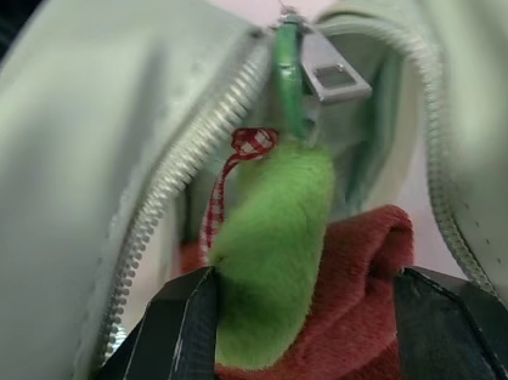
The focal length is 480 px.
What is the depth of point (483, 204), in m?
0.09
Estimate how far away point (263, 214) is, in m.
0.10
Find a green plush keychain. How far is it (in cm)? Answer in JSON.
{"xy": [265, 253], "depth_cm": 9.5}
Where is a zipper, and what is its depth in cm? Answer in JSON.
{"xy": [404, 40], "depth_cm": 9.5}
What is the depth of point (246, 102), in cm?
8.6
